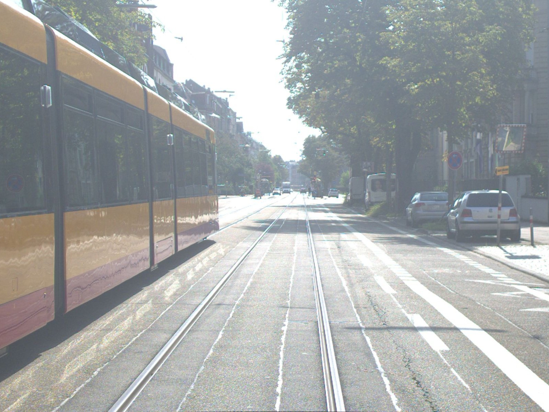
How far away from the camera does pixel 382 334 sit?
1181 centimetres

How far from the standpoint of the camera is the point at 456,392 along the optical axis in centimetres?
876

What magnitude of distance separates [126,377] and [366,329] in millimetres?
3745

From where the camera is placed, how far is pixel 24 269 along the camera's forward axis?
29.8 feet

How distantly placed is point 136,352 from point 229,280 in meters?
8.04

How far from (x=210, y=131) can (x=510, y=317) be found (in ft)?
43.6

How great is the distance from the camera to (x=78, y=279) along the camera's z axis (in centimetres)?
1131

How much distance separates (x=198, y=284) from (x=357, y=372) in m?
8.20

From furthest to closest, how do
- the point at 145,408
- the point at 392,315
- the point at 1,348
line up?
the point at 392,315, the point at 1,348, the point at 145,408

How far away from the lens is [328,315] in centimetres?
1371

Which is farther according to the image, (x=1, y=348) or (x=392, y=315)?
(x=392, y=315)

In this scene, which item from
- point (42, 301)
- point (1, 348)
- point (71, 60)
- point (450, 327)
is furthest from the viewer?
point (450, 327)

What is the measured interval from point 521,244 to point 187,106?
1179 centimetres

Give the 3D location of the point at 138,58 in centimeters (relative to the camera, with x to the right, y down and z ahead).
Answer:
(-661, -714, 5720)

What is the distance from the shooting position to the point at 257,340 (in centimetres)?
1145

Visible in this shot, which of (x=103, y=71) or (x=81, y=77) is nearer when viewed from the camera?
(x=81, y=77)

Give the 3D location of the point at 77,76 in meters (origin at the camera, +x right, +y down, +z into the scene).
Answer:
(-1.94, -1.27, 11.60)

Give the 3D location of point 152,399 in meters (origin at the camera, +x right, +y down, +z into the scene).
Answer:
(-0.85, 1.34, 8.22)

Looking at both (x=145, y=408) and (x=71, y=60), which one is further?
(x=71, y=60)

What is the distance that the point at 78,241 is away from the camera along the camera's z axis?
11201mm

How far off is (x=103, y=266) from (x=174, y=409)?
15.4ft

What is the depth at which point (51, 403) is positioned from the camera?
8051 millimetres

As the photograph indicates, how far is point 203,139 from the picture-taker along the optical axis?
24821 mm
